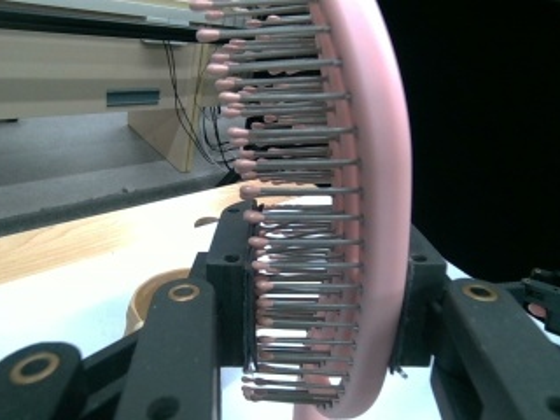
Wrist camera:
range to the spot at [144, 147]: 75.5 in.
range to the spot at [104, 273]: 15.1 in.
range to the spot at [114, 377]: 2.7 in.
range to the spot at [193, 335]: 2.4 in.
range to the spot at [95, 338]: 12.6 in.
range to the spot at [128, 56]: 53.5 in.
